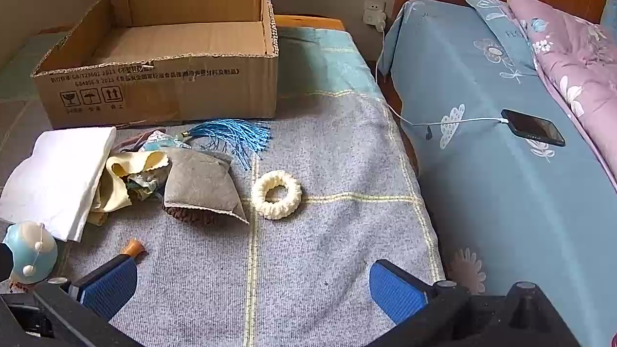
Query: Which of the blue tassel or the cream scrunchie leaves more empty space between itself and the bottom of the image?
Result: the blue tassel
Query: Suppose someone pokes the white cloth located at column 51, row 188 so it slides left in the picture; does it go toward the centre or away from the centre of the frame?
Result: away from the centre
